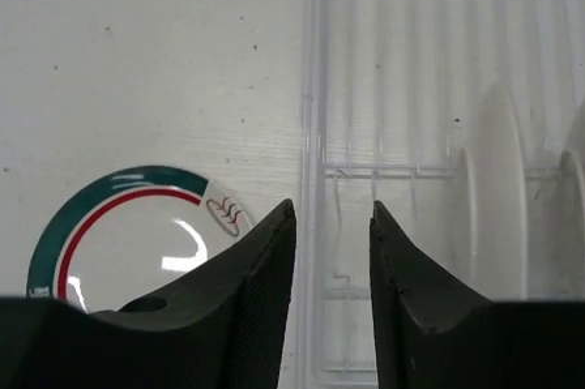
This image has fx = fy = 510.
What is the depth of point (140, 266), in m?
0.451
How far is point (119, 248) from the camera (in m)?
0.453
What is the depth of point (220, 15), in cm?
50.2
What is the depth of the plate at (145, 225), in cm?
43.1
